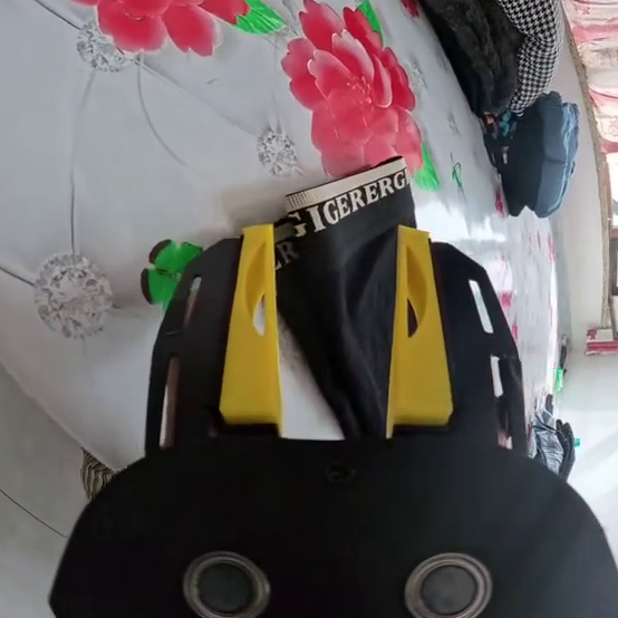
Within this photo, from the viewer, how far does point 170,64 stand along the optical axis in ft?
0.448

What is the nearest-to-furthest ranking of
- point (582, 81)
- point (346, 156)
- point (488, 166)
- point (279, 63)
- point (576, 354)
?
point (279, 63) → point (346, 156) → point (488, 166) → point (582, 81) → point (576, 354)

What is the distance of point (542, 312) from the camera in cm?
124.7

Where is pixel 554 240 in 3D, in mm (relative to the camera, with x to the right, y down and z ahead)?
(1782, -400, 1798)

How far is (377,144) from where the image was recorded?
0.923ft

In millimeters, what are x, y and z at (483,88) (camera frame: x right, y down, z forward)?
(361, -438, 468)

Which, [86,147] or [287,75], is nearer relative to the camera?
[86,147]

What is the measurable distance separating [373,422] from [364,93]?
1.015 feet

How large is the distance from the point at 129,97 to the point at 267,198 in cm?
10.6

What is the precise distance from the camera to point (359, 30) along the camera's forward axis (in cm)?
25.0

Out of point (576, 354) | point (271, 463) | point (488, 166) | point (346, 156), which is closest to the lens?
point (271, 463)

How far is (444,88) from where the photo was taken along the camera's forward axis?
415 millimetres

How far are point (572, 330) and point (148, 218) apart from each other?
3.179 meters

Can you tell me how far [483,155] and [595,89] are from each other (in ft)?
5.083

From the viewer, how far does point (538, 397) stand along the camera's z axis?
4.018 ft

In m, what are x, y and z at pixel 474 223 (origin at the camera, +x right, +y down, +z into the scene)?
(0.300, -0.143, 0.500)

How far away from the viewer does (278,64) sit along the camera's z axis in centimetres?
19.1

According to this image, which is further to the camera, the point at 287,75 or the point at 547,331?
the point at 547,331

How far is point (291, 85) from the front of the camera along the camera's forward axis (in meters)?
0.202

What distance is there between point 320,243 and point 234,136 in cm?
9.0

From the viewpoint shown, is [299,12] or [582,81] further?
[582,81]

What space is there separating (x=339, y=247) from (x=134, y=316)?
0.444 ft

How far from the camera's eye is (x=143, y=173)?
0.139 metres
